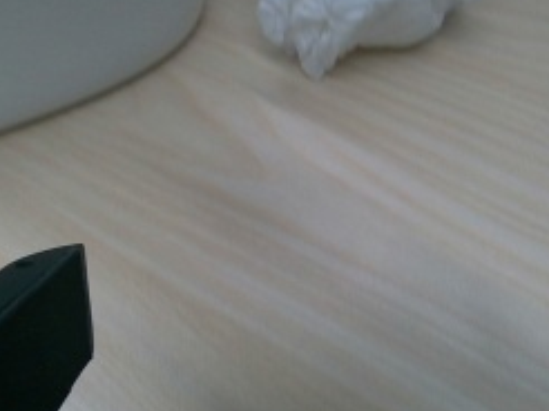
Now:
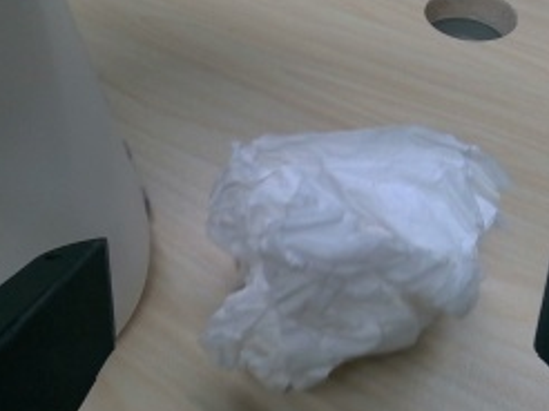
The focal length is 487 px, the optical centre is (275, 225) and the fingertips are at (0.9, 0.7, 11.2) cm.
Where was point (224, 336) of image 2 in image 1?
out of view
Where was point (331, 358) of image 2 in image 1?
[365, 2]
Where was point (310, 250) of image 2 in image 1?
out of view
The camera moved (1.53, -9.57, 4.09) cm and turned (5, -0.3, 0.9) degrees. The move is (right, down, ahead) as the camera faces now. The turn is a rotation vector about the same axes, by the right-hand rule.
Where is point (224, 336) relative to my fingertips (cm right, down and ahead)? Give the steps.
Same point in image 1: out of view, so can't triangulate
Depth: about 13.6 cm
Right of the camera = (x - centre x) * depth / focal length = (224 - 275) * 13.6 / 487 = -1.4 cm
Down from the camera = (y - centre y) * depth / focal length = (336 - 225) * 13.6 / 487 = 3.1 cm
Offset = (right, down, depth) - fingertips = (-1.4, 3.1, 13.6) - (0.9, 0.7, 11.2) = (-2.3, 2.4, 2.4) cm
Is that point where the fingertips would close? no
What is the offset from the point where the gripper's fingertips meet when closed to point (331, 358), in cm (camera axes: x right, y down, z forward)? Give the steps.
Same point in image 1: (365, 2)
Lens distortion: small
Corrected for the turn = (365, 2) rotated by (-5, 0.3, -0.9) degrees = (361, 50)
Disparity in y = 50 - 358 = -308 px
Pixels from centre = 50 - 225 = -175 px
Depth = (focal length * move down - pixels from centre * move ahead) / disparity = (487 * (-9.57) - (-175) * 4.09) / (-308) = (-4660.59 - (-715.75)) / (-308) = -3944.84 / (-308) = 12.8 cm
Right of the camera = (x - centre x) * depth / focal length = (331 - 275) * 12.8 / 487 = 1.5 cm
Down from the camera = (y - centre y) * depth / focal length = (358 - 225) * 12.8 / 487 = 3.5 cm
Offset = (right, down, depth) - fingertips = (1.5, 3.5, 12.8) - (0.9, 0.7, 11.2) = (0.6, 2.8, 1.6) cm
Is that point where the fingertips would close? no
